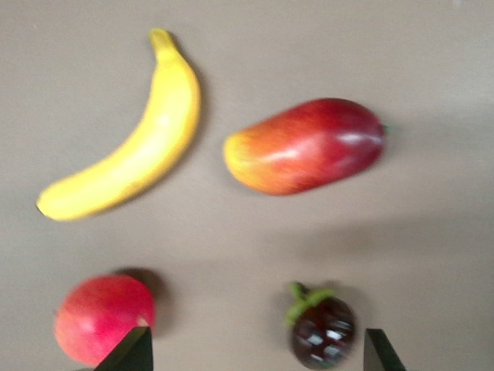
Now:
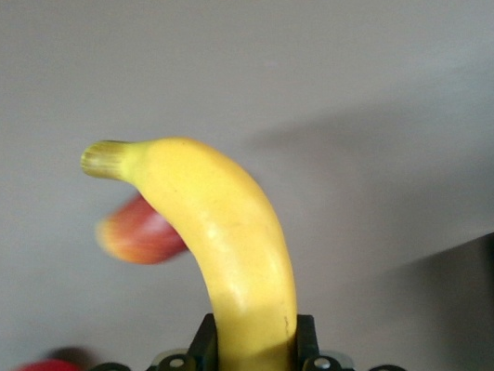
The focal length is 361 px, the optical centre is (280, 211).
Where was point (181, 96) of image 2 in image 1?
[340, 14]
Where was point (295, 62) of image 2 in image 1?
[481, 5]
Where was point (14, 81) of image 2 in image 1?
out of view
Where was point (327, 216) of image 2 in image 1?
[463, 184]
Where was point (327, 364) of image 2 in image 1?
on the gripper
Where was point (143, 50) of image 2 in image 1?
out of view
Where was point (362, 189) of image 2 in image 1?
out of view
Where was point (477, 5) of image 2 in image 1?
out of view
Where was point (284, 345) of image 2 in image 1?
moved
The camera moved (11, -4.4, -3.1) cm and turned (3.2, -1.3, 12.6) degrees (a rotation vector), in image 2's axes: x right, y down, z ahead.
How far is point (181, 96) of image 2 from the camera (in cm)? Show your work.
In image 1: (340, 14)
Lens distortion: small
With the camera's turn undone = (340, 14) rotated by (-3.2, 1.3, -12.6) degrees = (305, 30)
Shift in x = 305 - 181 = 124 px
Pixels from centre = 305 - 280 = 25 px
Depth = (focal length · move right - pixels from centre · move ahead) / shift = (361 · 11 - 25 · (-3.1)) / 124 = (3971 - (-77.5)) / 124 = 4048.5 / 124 = 32.6 cm
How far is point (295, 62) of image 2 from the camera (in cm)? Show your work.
In image 1: (481, 5)
Lens distortion: small
With the camera's turn undone = (481, 5) rotated by (-3.2, 1.3, -12.6) degrees = (438, -10)
Shift in x = 438 - 295 = 143 px
Pixels from centre = 438 - 280 = 158 px
Depth = (focal length · move right - pixels from centre · move ahead) / shift = (361 · 11 - 158 · (-3.1)) / 143 = (3971 - (-489.8)) / 143 = 4460.8 / 143 = 31.2 cm
